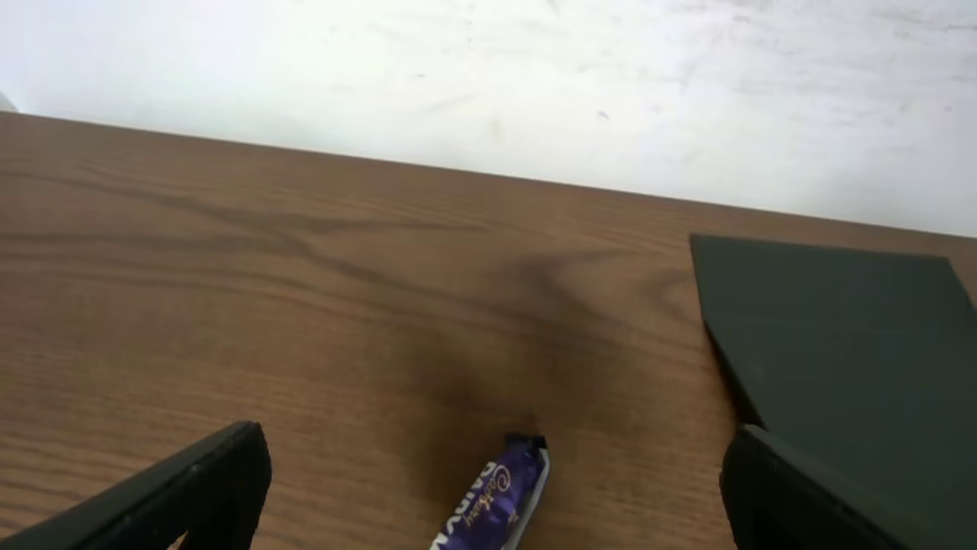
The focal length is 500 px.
Measured left/right from the fingertips, the purple packet sits two millimetres left.
The distance from the camera to the purple packet is two hundred forty millimetres.
For pointing at the purple packet, the required shift in the wrist image is down.
